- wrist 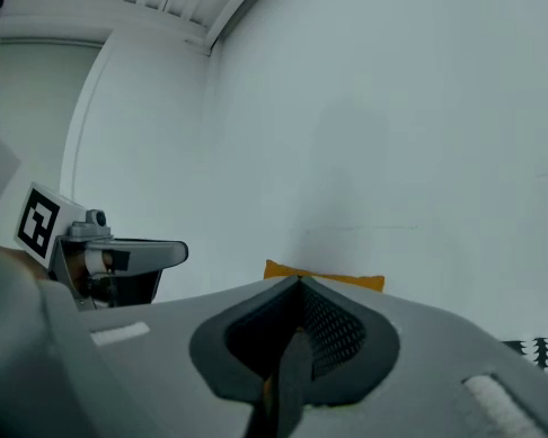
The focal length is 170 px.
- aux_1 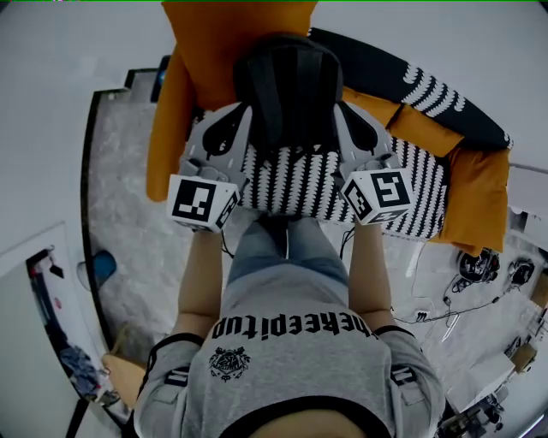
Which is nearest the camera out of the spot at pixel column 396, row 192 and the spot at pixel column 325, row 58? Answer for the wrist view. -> The spot at pixel column 396, row 192.
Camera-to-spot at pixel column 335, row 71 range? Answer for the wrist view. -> About 39.6 cm.
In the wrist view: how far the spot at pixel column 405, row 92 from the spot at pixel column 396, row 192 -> About 25.1 cm.
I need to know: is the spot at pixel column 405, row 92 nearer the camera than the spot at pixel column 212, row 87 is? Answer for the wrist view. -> Yes.
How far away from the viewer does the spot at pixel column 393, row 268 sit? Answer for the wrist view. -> About 33.9 cm.
